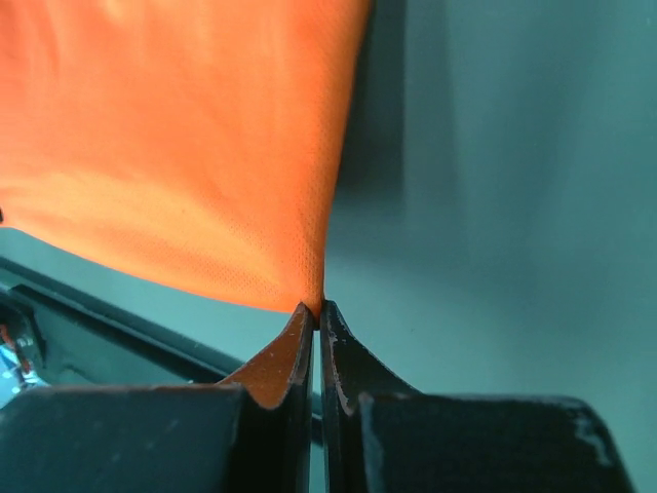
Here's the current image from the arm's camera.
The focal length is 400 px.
Estimate the distance between the camera and the spot at pixel (249, 329). Answer: 23.6cm
How far is the spot at pixel (148, 175) located from the spot at pixel (605, 23)? Answer: 17.6cm
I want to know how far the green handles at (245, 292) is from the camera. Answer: Green handles not visible
